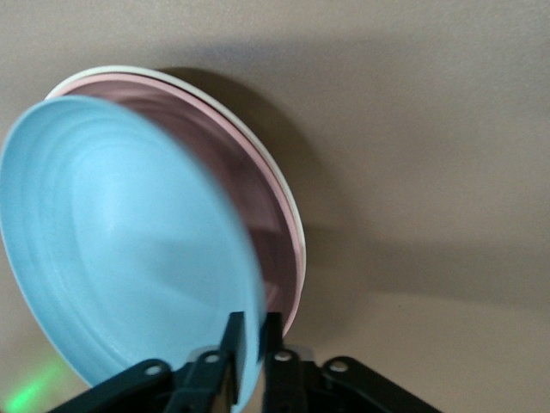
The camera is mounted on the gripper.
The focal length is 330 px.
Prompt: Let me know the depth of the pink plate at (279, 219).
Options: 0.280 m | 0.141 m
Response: 0.141 m

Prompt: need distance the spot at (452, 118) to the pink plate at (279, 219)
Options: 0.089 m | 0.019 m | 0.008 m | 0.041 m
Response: 0.089 m

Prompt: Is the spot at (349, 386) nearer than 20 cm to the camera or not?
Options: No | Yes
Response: Yes

